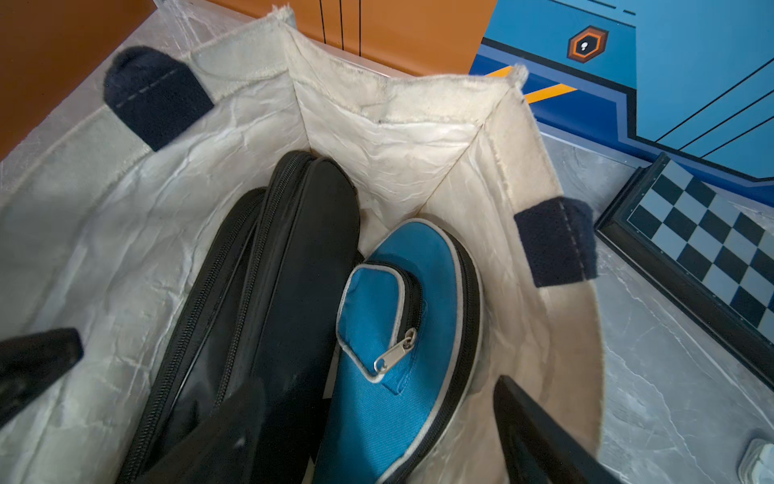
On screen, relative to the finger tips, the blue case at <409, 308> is higher.
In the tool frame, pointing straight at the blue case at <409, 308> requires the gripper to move down.
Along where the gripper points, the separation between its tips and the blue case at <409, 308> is 9 cm.
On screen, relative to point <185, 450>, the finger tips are higher.
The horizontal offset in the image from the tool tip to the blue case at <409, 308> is 2 cm right.
